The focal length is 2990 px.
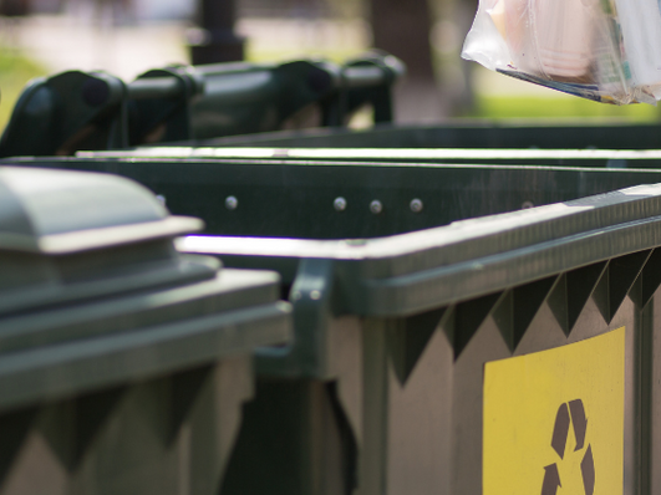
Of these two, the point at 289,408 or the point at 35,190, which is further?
the point at 289,408

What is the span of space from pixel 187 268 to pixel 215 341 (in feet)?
0.39

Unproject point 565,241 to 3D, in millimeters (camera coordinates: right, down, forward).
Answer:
(385, -9, 4910)

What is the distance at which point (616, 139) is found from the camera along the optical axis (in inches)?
377

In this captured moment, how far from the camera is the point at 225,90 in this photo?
30.2 ft

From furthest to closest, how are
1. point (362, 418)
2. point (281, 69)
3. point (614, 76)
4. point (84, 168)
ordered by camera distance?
point (281, 69) → point (84, 168) → point (614, 76) → point (362, 418)

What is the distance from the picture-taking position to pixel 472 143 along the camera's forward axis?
31.9 feet

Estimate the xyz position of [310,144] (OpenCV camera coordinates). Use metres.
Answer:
(-0.06, -0.30, 8.66)

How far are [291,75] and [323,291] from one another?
226 inches

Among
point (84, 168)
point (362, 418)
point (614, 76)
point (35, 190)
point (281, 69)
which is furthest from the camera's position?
point (281, 69)

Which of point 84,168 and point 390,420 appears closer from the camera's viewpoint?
point 390,420

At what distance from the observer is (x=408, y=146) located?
940 centimetres

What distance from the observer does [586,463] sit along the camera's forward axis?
5289 millimetres

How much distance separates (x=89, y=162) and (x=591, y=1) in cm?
158

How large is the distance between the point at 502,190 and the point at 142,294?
277 cm

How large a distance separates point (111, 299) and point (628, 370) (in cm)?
218

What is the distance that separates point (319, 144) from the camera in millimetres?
8629

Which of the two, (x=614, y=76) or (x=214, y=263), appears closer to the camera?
(x=214, y=263)

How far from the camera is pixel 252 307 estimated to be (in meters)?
3.86

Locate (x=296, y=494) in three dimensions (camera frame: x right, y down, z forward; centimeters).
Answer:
(-5, 36, 433)

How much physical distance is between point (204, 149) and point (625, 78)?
172cm

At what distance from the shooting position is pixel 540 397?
5008 mm

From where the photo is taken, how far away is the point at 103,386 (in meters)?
3.47
